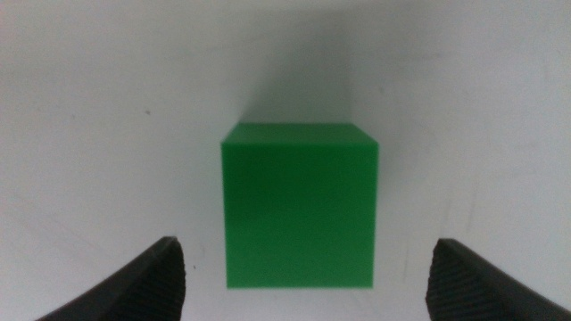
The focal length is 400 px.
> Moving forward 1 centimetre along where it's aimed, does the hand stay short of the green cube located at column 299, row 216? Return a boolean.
true
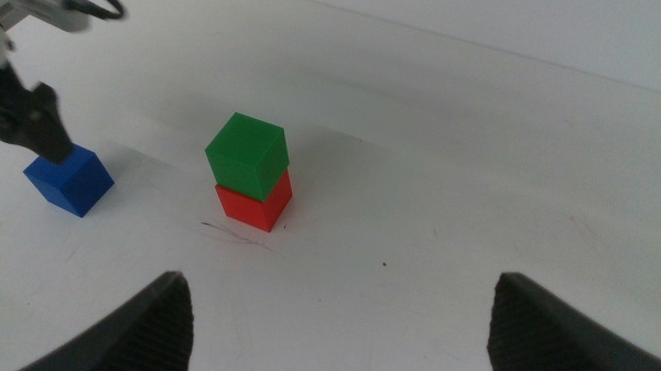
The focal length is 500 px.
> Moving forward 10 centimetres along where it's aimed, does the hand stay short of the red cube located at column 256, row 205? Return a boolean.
true
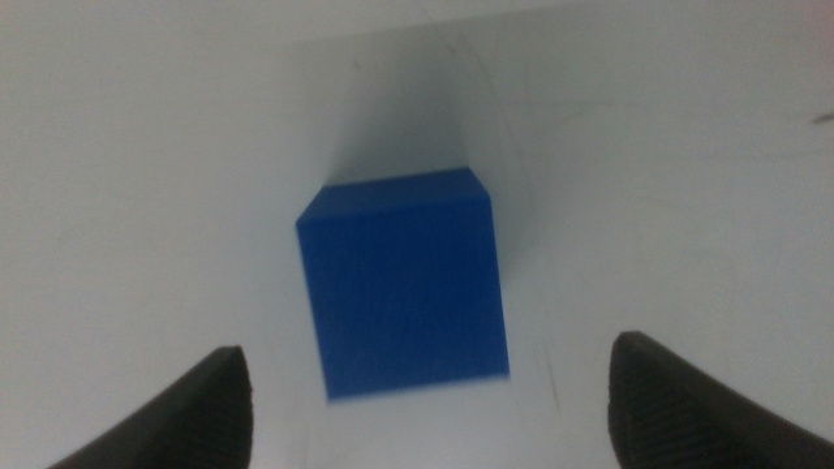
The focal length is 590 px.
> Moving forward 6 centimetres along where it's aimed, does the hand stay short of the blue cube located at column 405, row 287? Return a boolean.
false
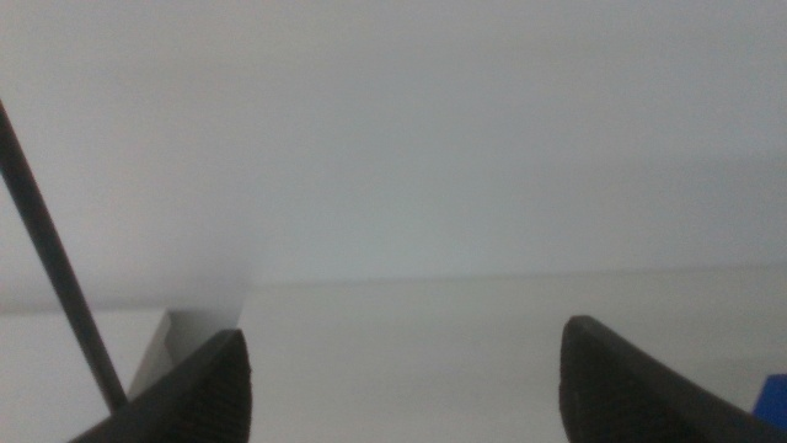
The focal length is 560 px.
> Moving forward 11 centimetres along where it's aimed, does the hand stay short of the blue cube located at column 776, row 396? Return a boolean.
true
